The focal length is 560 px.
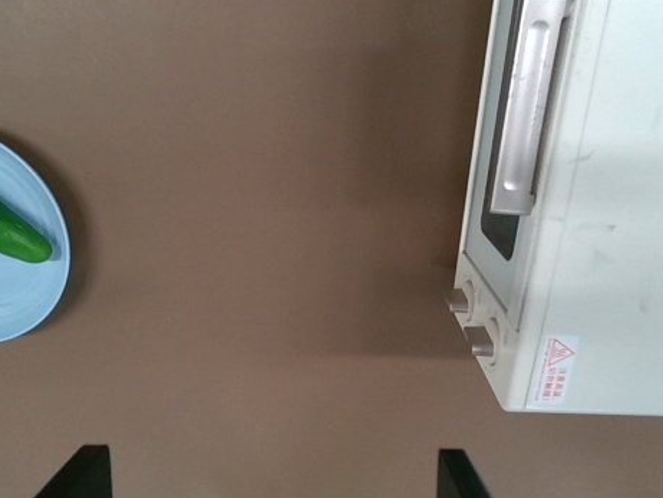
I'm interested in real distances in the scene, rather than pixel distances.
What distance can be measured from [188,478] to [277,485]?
10.8 cm

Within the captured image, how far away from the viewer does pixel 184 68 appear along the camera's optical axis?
0.498 meters

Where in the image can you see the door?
[501, 223]

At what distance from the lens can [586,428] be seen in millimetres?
658

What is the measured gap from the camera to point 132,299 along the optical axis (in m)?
0.572

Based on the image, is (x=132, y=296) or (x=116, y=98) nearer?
(x=116, y=98)

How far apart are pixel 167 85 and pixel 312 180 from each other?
159 mm

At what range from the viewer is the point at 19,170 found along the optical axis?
1.670 ft

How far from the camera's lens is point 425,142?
534 millimetres

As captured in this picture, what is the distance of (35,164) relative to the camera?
1.705 ft

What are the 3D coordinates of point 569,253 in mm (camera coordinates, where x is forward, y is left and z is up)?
(352, -150, -3)

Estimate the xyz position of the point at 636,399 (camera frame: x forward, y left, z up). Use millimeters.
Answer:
(394, -217, -108)

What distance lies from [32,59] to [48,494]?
0.485 m

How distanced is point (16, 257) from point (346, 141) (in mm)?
335

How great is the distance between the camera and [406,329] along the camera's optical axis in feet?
1.973

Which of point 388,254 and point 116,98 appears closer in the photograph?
point 116,98

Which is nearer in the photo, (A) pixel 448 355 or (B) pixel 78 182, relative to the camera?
(B) pixel 78 182

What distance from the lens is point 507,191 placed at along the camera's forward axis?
0.355m
